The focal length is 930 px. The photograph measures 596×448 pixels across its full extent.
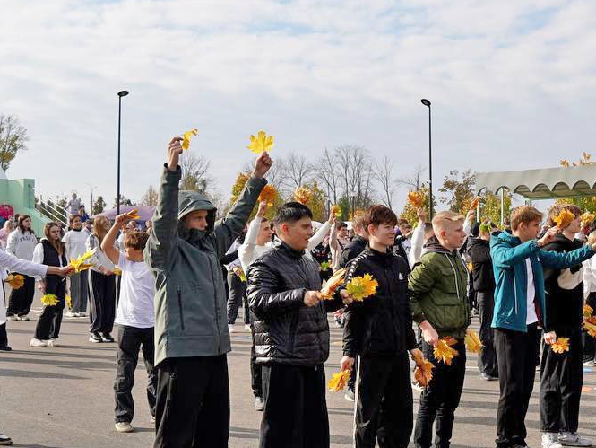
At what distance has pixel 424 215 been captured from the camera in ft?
28.5

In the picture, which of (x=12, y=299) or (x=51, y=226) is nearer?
(x=51, y=226)

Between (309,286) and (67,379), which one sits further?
(67,379)

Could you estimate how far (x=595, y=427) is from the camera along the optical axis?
903 centimetres

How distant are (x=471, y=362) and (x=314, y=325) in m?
8.30

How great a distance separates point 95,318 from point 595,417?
959 centimetres

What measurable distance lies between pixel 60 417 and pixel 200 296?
426 centimetres

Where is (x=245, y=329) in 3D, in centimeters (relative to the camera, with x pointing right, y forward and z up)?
(-109, 1957, -218)

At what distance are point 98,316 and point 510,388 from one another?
34.4 ft

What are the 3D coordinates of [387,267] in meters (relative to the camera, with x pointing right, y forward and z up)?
(0.66, 6.80, -0.31)

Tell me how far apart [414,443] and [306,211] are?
2248 millimetres

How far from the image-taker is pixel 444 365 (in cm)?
715

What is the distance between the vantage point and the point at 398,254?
23.5ft

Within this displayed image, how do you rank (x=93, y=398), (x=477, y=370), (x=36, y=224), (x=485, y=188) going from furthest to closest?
(x=36, y=224), (x=485, y=188), (x=477, y=370), (x=93, y=398)

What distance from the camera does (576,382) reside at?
317 inches

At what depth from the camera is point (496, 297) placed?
746 cm

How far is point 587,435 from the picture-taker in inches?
339

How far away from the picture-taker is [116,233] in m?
7.07

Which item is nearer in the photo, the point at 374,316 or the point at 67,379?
the point at 374,316

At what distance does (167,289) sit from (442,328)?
2345 mm

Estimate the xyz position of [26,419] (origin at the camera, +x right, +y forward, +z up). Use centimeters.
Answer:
(-262, 925, -188)

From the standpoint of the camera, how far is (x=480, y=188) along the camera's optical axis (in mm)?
31683

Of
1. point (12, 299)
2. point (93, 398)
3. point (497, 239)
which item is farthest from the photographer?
point (12, 299)
